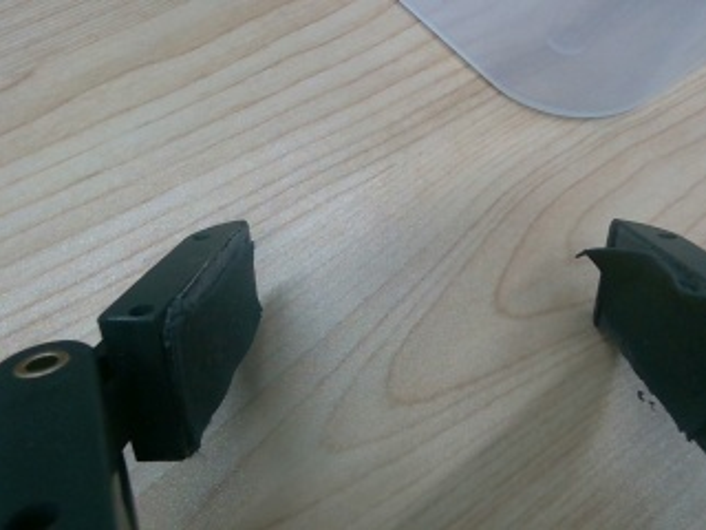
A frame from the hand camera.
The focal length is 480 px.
**Question:** Distance of the box @ (590,51) relative to the spot at pixel (660,420)?
**Answer:** That's roughly 0.103 meters.

**Question:** Say whether the box @ (590,51) sits closer to the lens than the spot at pixel (530,266) does.
**Answer:** No

**Question:** What is the distance between the camera and the spot at pixel (517,151)?
**Answer:** 0.121 meters from the camera.

**Question:** Is the gap between the camera and the spot at pixel (660,420) smaller than 0.05 meters?
**Answer:** No

**Question:** What's the straight distance from the spot at pixel (475,425) over to the spot at pixel (530,266)?
**Answer:** About 0.038 meters, straight-line.

**Question:** Tell me the distance between the spot at pixel (193,188) and the spot at pixel (298,341).
**Answer:** Straight line: 0.048 meters.

**Question:** Depth to the spot at pixel (193,188), please.
**Answer:** Estimated at 0.122 meters.

